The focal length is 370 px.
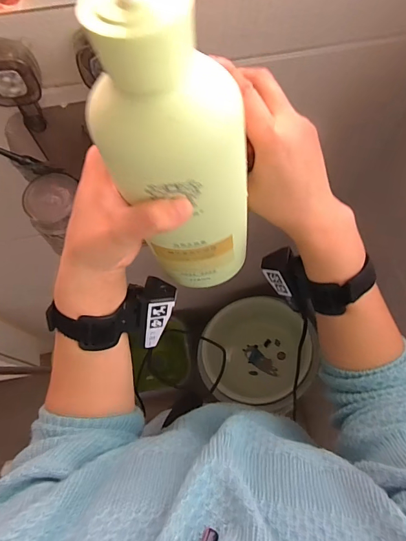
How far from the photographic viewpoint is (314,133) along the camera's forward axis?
11.32 inches

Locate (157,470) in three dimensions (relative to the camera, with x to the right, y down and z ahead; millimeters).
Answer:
(-35, 153, 280)

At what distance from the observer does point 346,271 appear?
0.31 metres

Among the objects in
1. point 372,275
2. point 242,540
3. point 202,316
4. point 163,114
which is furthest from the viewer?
point 202,316

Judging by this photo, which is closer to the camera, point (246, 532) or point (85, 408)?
point (246, 532)

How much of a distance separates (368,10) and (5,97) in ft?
1.31

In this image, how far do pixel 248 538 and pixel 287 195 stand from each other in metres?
0.23

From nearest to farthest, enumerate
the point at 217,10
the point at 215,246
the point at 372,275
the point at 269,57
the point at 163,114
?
the point at 163,114, the point at 215,246, the point at 372,275, the point at 217,10, the point at 269,57

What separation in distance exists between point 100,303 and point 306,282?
187 mm

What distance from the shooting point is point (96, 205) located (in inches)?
9.61

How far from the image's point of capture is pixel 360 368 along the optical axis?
0.34 metres

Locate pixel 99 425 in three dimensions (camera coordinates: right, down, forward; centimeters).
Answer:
(-9.7, 14.5, 34.4)

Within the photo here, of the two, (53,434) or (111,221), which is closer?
(111,221)

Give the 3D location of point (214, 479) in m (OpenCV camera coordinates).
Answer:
(0.008, 0.145, 0.254)

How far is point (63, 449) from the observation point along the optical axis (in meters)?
0.30

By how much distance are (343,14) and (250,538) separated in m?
0.49

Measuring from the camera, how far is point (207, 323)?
1.19 m

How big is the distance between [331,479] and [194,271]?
0.19 m

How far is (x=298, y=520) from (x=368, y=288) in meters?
0.19

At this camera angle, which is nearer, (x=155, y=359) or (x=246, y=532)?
(x=246, y=532)

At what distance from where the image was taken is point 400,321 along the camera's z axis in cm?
64.7

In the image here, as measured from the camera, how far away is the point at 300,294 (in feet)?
1.18

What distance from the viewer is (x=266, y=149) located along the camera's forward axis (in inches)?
10.58
